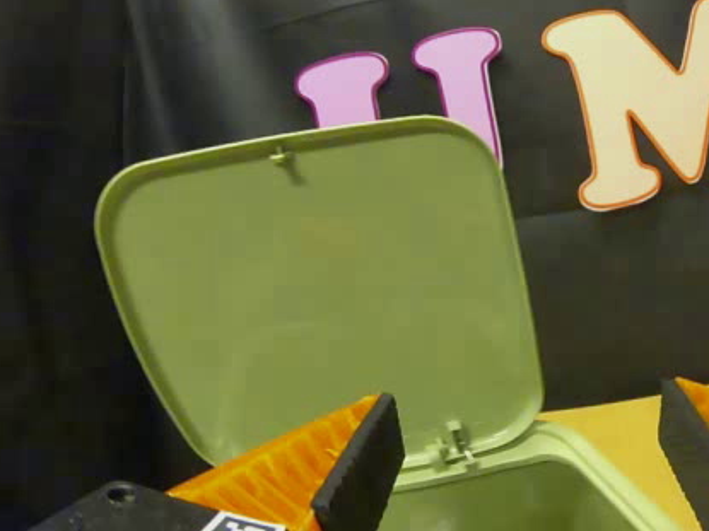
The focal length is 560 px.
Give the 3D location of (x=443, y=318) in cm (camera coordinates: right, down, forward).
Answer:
(3.7, 2.6, 23.0)

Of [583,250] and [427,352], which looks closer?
[427,352]

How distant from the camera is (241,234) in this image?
0.723 feet

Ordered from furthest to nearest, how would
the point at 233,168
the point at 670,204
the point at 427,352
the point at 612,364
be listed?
the point at 612,364
the point at 670,204
the point at 427,352
the point at 233,168

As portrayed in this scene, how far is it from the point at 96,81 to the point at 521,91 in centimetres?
63.0

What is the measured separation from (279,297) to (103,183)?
644mm

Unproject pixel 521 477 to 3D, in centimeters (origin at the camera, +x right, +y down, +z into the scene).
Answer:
(7.3, 12.5, 24.7)

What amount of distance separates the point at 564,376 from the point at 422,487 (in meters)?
0.511

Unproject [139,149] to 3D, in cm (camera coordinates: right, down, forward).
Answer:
(-34.9, -18.0, 79.5)

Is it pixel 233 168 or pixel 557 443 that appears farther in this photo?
pixel 557 443

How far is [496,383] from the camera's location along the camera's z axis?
9.60 inches

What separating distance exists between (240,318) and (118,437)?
620 mm

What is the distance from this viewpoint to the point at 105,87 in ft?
2.444

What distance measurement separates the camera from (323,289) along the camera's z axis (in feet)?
0.745

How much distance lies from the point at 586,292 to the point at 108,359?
667 millimetres

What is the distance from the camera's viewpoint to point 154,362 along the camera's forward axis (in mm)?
242

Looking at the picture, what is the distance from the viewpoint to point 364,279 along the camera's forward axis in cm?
22.5

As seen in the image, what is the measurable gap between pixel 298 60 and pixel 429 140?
55.4 cm

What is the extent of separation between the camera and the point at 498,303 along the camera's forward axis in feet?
0.747

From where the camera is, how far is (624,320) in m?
0.642

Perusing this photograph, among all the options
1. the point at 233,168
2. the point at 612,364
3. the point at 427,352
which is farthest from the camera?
the point at 612,364

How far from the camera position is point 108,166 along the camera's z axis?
762 millimetres
